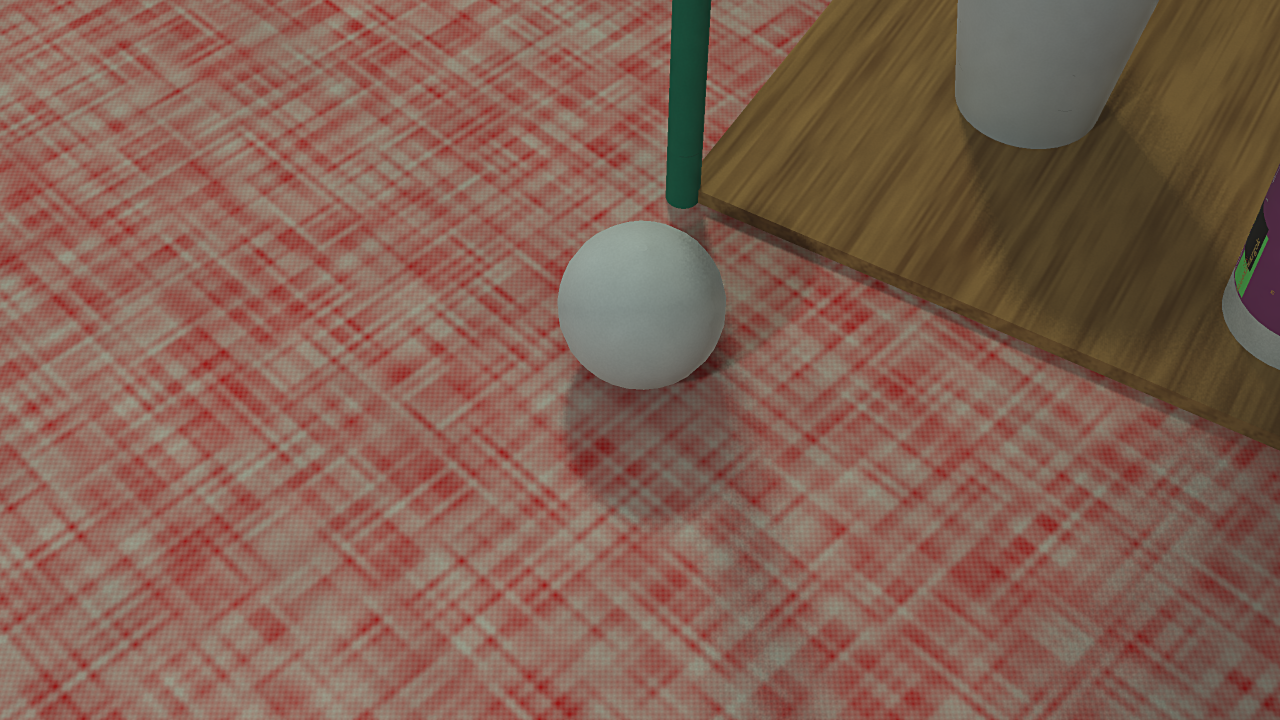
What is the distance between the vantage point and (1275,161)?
2.068ft

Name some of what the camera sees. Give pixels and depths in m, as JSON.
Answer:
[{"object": "ball", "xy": [641, 305], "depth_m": 0.523}]

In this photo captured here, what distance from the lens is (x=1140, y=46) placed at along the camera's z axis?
67.2 centimetres

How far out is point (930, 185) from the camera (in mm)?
620

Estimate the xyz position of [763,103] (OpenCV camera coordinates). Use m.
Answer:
(0.049, -0.101, 0.648)

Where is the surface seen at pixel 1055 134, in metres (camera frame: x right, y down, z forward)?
(0.159, -0.086, 0.626)

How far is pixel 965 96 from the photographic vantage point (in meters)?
0.64

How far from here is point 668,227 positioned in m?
0.54

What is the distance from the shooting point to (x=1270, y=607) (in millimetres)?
514

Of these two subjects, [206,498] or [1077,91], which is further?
[1077,91]

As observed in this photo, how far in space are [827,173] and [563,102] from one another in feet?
0.37

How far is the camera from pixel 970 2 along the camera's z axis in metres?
0.60

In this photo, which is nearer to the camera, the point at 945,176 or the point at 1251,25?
the point at 945,176

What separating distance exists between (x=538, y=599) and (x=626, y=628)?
29mm

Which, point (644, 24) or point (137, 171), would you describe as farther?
point (644, 24)

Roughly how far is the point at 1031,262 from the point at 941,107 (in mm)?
86

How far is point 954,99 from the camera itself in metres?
0.65

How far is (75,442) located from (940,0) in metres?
0.39
